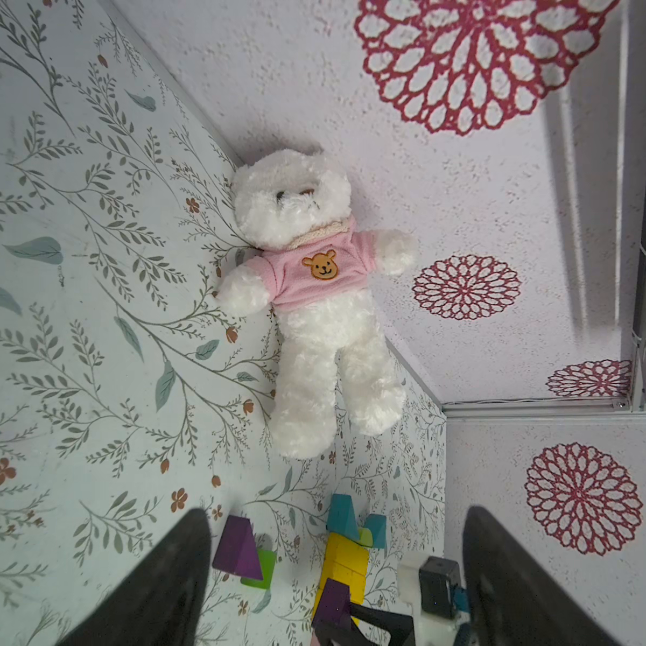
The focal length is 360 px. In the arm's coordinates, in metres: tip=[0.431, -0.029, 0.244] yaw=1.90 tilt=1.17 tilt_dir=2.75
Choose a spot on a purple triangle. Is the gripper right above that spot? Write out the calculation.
Purple triangle: at (236, 559)
Where the gripper would land: (15, 476)
Error right in the picture ≈ -0.028 m (as if seen from straight overhead; perspective puts the point's pixel right of the landing spot)
Error up in the picture ≈ -0.003 m
Picture right, in the arm's axes = (cos(yaw), sin(yaw)) = (cos(1.90), sin(1.90)) = (-0.323, 0.946)
Picture up, in the arm's axes = (-sin(yaw), cos(yaw)) = (-0.946, -0.323)
Move = error right * picture right + error up * picture up = -0.028 * (-0.323, 0.946) + (-0.003) * (-0.946, -0.323) = (0.012, -0.026) m
New position = tip + move = (0.431, -0.029) + (0.012, -0.026) = (0.443, -0.055) m
Distance to move = sqrt(0.012^2 + (-0.026)^2) = 0.029 m
Lined up (within 0.02 m)? 0.029 >= 0.02, so no
